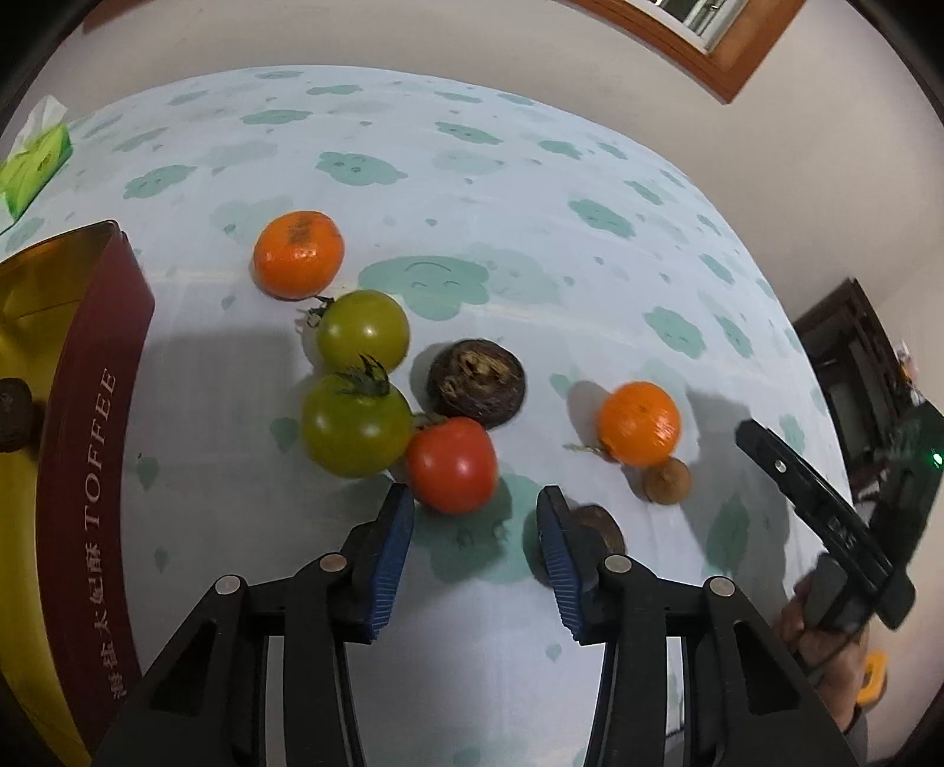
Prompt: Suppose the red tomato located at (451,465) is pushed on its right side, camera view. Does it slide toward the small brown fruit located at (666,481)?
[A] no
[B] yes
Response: [A] no

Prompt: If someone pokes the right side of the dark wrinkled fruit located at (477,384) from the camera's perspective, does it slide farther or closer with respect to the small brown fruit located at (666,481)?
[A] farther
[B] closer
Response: [A] farther

